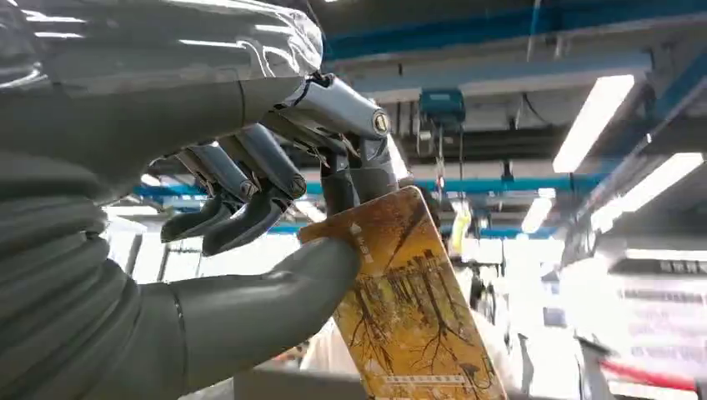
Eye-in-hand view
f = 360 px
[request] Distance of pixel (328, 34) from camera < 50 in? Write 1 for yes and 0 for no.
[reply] 0
